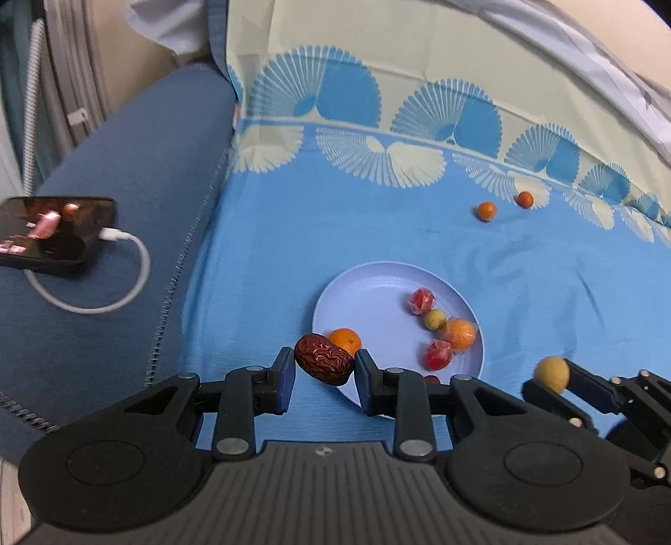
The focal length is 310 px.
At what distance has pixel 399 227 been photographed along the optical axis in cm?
46.5

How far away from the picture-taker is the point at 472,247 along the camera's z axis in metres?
0.46

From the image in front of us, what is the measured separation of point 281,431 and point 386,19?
677 mm

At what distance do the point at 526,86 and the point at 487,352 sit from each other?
60.8 centimetres

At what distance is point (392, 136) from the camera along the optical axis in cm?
59.4

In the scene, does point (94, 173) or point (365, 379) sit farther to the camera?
point (94, 173)

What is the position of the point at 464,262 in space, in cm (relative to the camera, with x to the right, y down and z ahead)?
(20.7, -2.7, 43.5)

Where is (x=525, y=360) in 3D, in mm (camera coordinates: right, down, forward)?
(257, 104, 333)

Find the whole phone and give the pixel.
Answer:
[50, 236]

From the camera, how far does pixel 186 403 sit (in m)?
0.08

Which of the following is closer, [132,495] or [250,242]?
[132,495]

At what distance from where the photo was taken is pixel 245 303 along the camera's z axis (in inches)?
13.84

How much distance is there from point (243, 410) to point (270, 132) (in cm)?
58.4

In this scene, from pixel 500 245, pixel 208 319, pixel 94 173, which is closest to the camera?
pixel 94 173

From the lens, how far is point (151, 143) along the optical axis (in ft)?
1.00

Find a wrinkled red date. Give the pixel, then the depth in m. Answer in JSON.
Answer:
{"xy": [323, 364], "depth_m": 0.139}

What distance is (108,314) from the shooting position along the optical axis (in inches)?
7.51

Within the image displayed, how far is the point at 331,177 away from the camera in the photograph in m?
0.53

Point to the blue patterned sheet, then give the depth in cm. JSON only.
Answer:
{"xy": [419, 235], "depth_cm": 46.1}

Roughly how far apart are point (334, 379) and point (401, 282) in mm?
264
